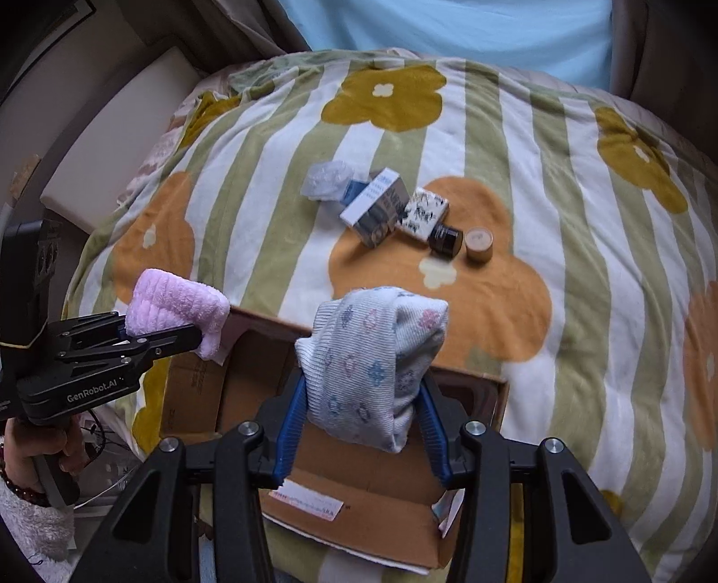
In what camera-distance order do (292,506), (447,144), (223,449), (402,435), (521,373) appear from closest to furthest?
(223,449) → (402,435) → (292,506) → (521,373) → (447,144)

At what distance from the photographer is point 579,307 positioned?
240 mm

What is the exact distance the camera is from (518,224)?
0.296 meters

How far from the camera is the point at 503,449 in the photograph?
0.202ft

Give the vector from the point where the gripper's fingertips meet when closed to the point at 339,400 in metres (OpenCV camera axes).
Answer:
(-0.009, -0.001, -0.030)

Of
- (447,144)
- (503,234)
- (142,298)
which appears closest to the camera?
(142,298)

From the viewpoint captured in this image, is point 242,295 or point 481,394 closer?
point 481,394

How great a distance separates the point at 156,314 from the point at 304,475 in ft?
0.705

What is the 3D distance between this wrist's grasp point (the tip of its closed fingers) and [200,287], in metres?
0.133

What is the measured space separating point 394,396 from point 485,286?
0.756ft

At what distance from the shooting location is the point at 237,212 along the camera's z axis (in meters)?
0.401

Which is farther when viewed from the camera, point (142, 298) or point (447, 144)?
point (447, 144)

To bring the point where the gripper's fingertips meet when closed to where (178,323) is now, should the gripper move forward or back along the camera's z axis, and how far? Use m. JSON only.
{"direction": "forward", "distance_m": 0.033}

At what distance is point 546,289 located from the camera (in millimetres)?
259

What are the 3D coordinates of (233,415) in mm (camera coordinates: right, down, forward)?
(-164, 141, 309)

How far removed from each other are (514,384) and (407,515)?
6.62 inches

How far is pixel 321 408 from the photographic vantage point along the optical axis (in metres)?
0.104

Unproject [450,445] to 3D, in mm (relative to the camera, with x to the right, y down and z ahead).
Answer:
(26, 39, 68)

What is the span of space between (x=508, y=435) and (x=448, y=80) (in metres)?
0.621

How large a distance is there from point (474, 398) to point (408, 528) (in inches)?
5.64

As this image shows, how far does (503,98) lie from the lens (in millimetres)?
377

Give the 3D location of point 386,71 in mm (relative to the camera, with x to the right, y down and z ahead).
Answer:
(58, -518, 441)

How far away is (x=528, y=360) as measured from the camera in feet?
0.805

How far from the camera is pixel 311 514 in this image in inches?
7.46

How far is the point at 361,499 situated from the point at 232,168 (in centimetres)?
53.3

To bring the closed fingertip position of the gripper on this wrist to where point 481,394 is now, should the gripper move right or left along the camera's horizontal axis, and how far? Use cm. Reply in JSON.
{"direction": "right", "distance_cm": 10.8}
